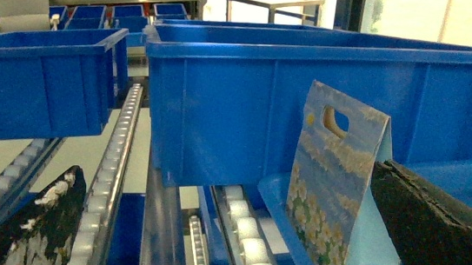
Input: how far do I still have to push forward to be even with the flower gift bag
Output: approx. 113mm
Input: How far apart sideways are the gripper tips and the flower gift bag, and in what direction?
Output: 97mm to the right
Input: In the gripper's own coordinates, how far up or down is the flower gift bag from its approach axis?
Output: 156mm down
